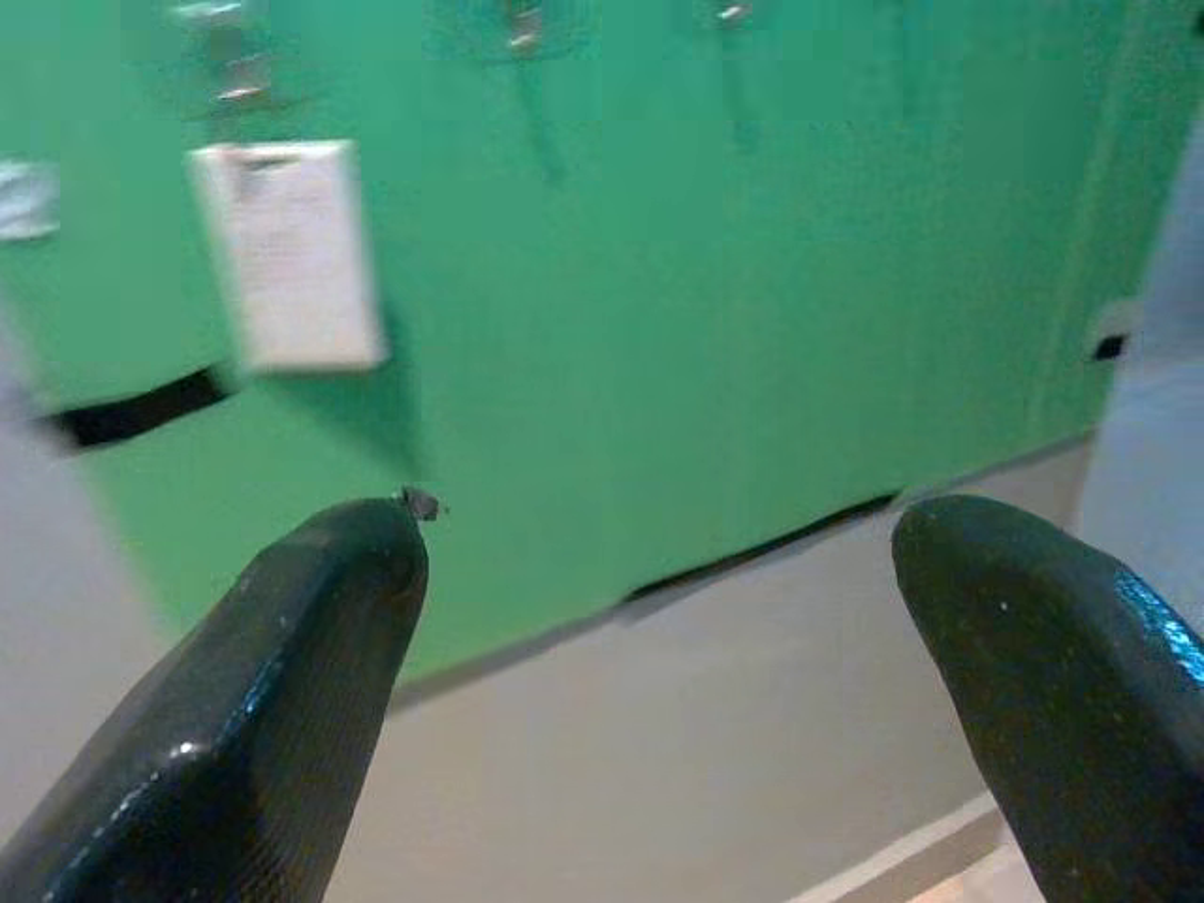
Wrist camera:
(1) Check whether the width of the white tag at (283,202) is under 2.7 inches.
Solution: Yep
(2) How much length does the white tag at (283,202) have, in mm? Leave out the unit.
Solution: 76
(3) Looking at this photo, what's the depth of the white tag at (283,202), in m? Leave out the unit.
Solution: 0.250
